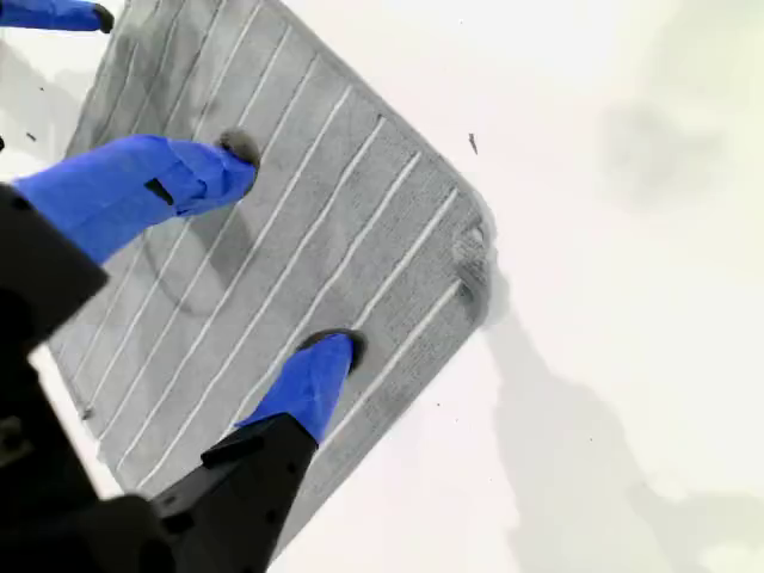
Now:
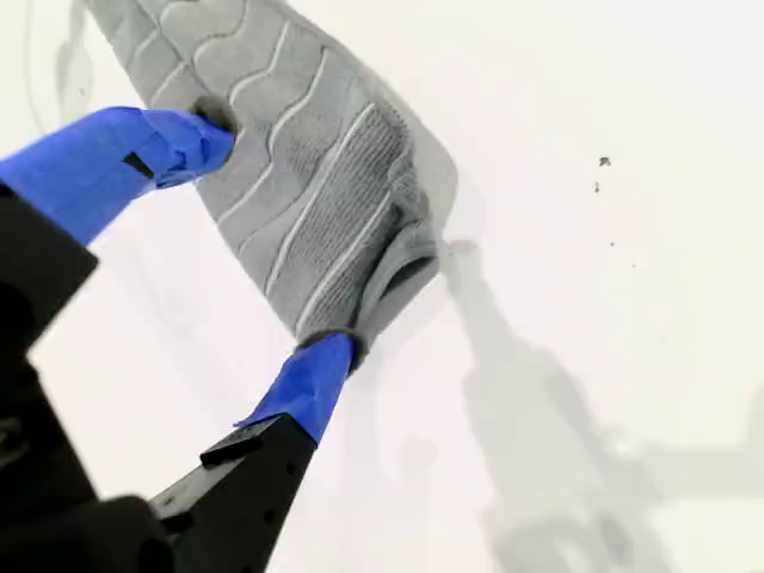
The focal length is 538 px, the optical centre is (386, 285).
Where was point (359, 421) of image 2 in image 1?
out of view
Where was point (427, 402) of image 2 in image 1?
out of view
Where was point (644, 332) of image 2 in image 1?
[502, 510]
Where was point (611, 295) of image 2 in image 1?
[473, 478]
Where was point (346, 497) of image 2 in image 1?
out of view
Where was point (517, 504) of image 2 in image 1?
out of view
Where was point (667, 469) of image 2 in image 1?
out of view
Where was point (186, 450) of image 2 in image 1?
out of view
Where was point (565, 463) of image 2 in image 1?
out of view
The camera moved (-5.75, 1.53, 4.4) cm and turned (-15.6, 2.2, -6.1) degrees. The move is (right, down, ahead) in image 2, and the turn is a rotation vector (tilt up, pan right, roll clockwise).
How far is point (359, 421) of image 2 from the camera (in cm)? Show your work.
Match in image 1: out of view, so can't triangulate
Depth by eye ~ 25.6 cm
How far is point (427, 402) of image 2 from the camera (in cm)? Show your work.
Match in image 1: out of view, so can't triangulate
Depth by eye ~ 23.7 cm
